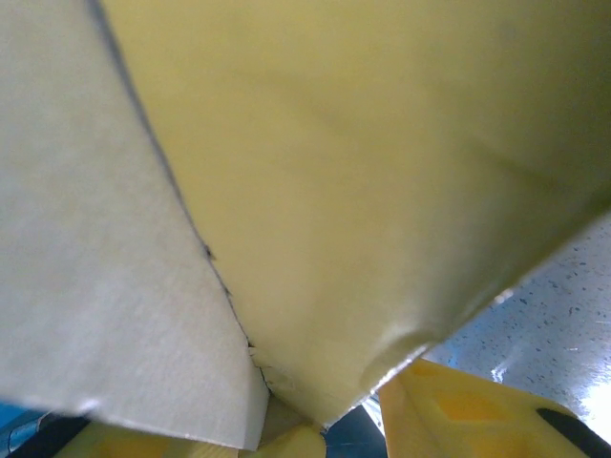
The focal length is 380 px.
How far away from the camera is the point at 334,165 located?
48 mm

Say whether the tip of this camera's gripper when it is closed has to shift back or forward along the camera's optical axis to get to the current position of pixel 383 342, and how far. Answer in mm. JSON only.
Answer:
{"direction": "back", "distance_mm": 25}

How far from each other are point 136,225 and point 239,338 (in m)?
0.036

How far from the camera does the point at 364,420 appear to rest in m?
0.709

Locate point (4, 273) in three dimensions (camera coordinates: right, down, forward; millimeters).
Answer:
(-27, 4, 33)

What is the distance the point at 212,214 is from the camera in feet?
0.189

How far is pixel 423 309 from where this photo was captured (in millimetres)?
61

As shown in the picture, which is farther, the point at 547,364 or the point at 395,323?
the point at 547,364

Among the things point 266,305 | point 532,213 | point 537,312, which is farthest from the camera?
point 537,312

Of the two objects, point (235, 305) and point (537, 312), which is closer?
point (235, 305)

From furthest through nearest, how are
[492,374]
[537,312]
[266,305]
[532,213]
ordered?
[492,374] > [537,312] > [266,305] > [532,213]

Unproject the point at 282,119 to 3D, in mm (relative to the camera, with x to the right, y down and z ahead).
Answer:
(-3, -14, 46)

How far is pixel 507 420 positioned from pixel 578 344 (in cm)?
18.2

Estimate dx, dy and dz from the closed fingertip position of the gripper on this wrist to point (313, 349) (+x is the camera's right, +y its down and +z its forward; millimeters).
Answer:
(0, -11, -17)

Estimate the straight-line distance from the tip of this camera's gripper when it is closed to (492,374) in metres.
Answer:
0.250

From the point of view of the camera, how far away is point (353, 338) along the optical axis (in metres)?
0.070

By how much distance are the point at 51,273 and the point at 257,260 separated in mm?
30

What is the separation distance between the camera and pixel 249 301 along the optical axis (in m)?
0.069

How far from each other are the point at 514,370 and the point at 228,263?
26.6cm

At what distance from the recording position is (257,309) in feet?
0.232

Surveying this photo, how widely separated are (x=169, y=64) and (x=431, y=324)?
0.055 m

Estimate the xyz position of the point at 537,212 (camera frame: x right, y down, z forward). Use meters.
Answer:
(0.029, -0.003, 0.046)

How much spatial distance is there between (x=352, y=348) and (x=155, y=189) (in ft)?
0.152

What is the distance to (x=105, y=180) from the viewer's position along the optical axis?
0.141ft

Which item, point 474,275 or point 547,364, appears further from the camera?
point 547,364

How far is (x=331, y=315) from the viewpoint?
0.220ft

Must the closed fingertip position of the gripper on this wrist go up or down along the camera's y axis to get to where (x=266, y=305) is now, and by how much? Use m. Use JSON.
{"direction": "up", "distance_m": 0.021}
